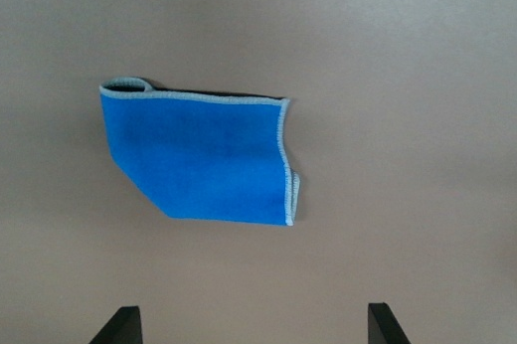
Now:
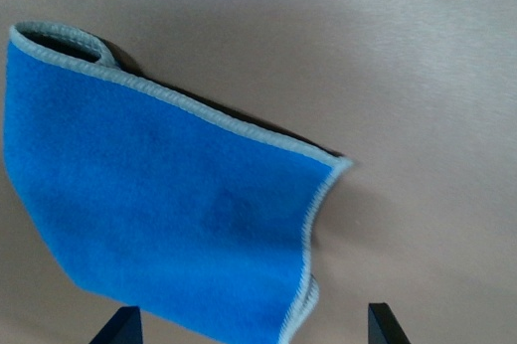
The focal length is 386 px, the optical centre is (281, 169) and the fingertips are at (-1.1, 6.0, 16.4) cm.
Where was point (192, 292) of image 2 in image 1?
[230, 198]
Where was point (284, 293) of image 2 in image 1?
[279, 183]
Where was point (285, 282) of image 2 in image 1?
[276, 176]
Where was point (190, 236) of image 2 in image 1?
[219, 164]
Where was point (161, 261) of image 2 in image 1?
[209, 184]
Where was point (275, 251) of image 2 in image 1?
[265, 159]
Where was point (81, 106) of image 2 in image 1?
[143, 116]
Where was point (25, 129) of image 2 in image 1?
[120, 136]
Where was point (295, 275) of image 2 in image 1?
[281, 170]
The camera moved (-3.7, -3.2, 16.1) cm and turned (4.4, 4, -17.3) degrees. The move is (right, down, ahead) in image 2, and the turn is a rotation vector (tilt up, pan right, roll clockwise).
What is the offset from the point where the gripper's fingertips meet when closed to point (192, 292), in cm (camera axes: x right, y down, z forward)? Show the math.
Same point in image 1: (230, 198)
Lens distortion: small
Without the rotation = (230, 198) rotated by (-4.4, -4, 17.3) degrees = (191, 207)
Parallax in y = 207 − 292 = -85 px
Pixels from centre = 207 − 169 = 38 px
Depth = (focal length × move down − pixels from centre × move ahead) ÷ parallax = (386 × (-3.2) − 38 × 16.1) ÷ (-85) = (-1235.2 − 611.8) ÷ (-85) = -1847 ÷ (-85) = 21.7 cm
Right of the camera = (x − centre x) × depth ÷ focal length = (192 − 281) × 21.7 ÷ 386 = -5.0 cm
Down from the camera = (y − centre y) × depth ÷ focal length = (292 − 169) × 21.7 ÷ 386 = 6.9 cm
From the fingertips = (right, down, depth) − fingertips = (-5.0, 6.9, 21.7) − (-1.1, 6.0, 16.4) = (-3.9, 0.9, 5.3) cm
If I closed now, would that point be between the fingertips? no
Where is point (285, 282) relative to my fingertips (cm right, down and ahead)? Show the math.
Same point in image 1: (276, 176)
Lens distortion: small
Without the rotation = (276, 176) rotated by (-4.4, -4, 17.3) degrees = (243, 200)
Parallax in y = 200 − 282 = -82 px
Pixels from centre = 200 − 169 = 31 px
Depth = (focal length × move down − pixels from centre × move ahead) ÷ parallax = (386 × (-3.2) − 31 × 16.1) ÷ (-82) = (-1235.2 − 499.1) ÷ (-82) = -1734.3 ÷ (-82) = 21.1 cm
Right of the camera = (x − centre x) × depth ÷ focal length = (285 − 281) × 21.1 ÷ 386 = 0.2 cm
Down from the camera = (y − centre y) × depth ÷ focal length = (282 − 169) × 21.1 ÷ 386 = 6.2 cm
From the fingertips = (right, down, depth) − fingertips = (0.2, 6.2, 21.1) − (-1.1, 6.0, 16.4) = (1.3, 0.2, 4.7) cm
If I closed now, would that point be between the fingertips? no
